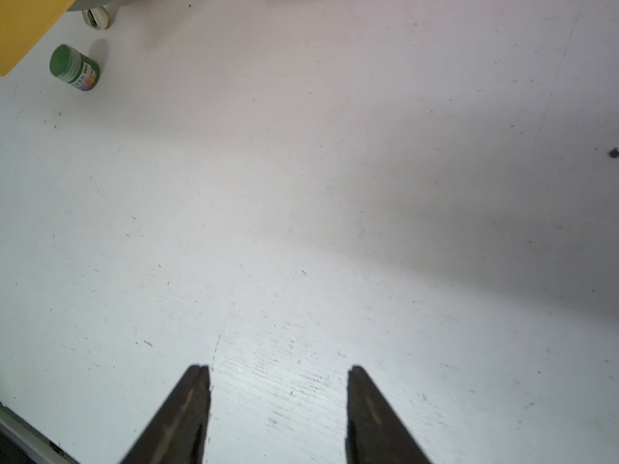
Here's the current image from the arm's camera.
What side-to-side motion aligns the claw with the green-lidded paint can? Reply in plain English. From here, 20.2 cm to the left.
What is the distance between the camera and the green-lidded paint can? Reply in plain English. Looks like 32.2 cm.
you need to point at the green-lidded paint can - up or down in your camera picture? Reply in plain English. Up, in the image.
